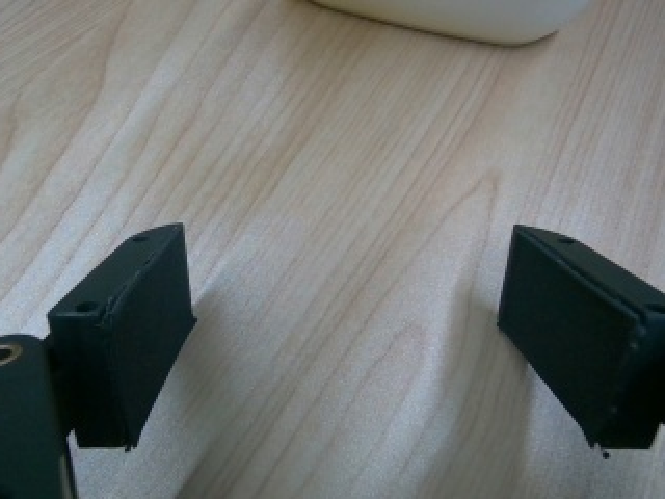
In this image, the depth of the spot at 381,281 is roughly 108 millimeters.
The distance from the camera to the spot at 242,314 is 103 millimeters.
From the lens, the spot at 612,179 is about 125 millimeters away.
